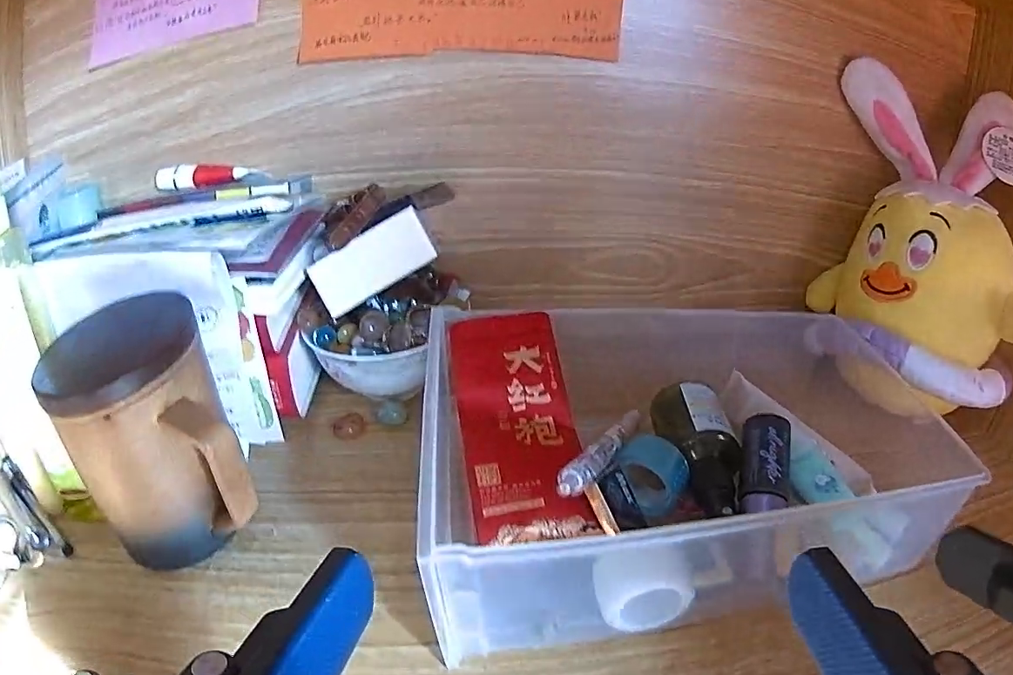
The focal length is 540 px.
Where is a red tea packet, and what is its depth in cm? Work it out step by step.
Pixel: (506, 374)
Endpoints: (462, 437), (572, 419)
Span in the image = √((572 - 462)² + (437 - 419)²) = 111 px
Real span ≈ 5.4 cm
Distance from the camera = focal length × real span / span in the image = 540 × 5.4 / 111 = 26.3 cm
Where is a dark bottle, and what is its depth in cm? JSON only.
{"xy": [685, 414], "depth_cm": 27.8}
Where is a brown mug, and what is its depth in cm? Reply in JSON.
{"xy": [124, 387], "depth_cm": 14.8}
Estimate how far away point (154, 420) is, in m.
0.16
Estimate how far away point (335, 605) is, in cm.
9.1
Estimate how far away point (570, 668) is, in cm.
20.2
